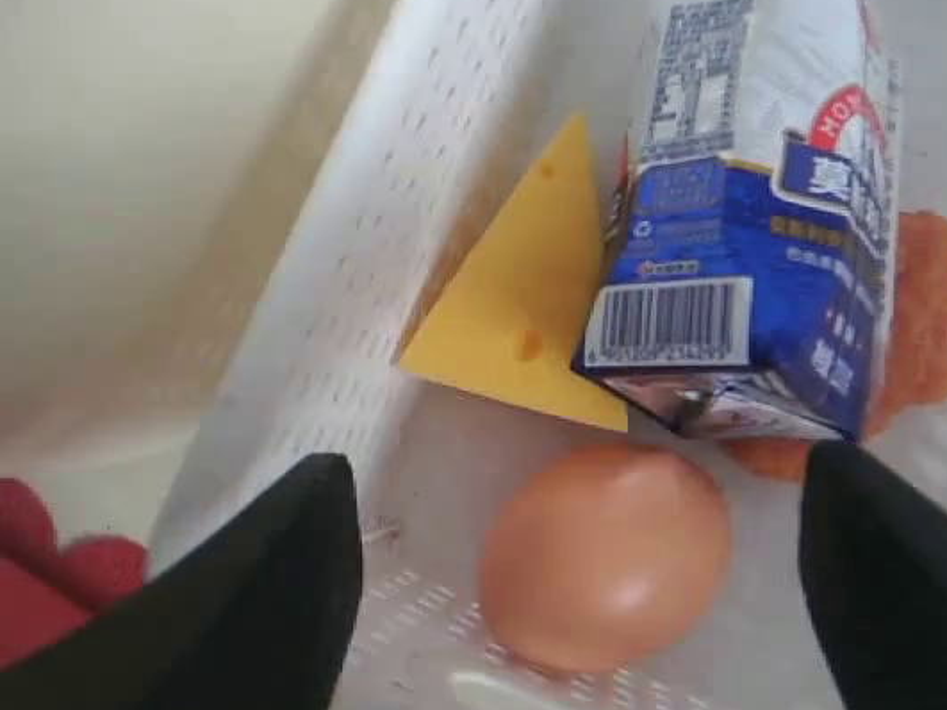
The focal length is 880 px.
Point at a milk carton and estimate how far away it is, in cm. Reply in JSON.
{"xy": [757, 177], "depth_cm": 15.6}
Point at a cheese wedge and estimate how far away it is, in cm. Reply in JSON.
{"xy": [527, 291], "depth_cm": 18.7}
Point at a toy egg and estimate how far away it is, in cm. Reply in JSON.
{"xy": [607, 562], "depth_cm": 16.8}
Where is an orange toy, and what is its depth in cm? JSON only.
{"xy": [919, 321], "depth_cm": 19.2}
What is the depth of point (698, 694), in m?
0.201
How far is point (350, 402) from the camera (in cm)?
17.2
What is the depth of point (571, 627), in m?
0.167
